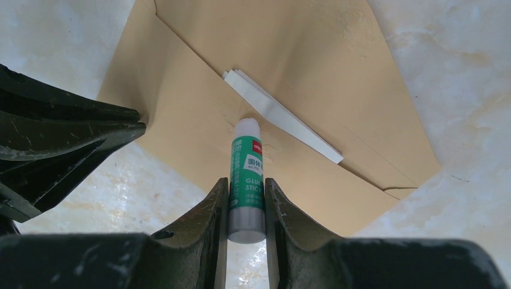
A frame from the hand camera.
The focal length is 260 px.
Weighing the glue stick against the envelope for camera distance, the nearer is the glue stick.
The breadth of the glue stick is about 1.7 cm.
